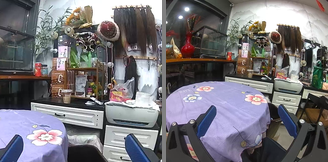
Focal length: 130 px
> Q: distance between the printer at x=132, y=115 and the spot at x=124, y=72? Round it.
approximately 57cm
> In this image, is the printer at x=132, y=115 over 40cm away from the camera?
yes
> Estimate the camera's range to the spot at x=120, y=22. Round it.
approximately 126cm
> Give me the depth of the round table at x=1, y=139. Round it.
approximately 40cm
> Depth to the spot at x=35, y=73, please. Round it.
approximately 144cm
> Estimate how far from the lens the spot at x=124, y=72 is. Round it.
approximately 129cm
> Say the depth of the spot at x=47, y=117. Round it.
approximately 76cm
